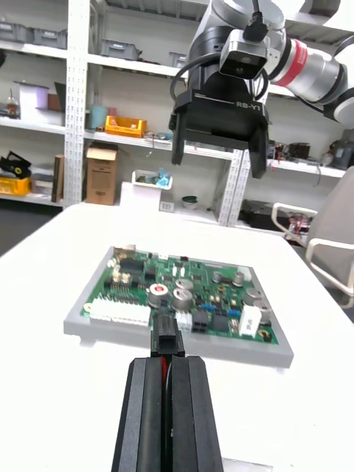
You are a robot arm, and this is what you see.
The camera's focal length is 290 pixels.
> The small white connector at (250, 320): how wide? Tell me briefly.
Around 1.7 centimeters, I'd say.
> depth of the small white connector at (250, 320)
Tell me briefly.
The depth is 26.4 centimeters.
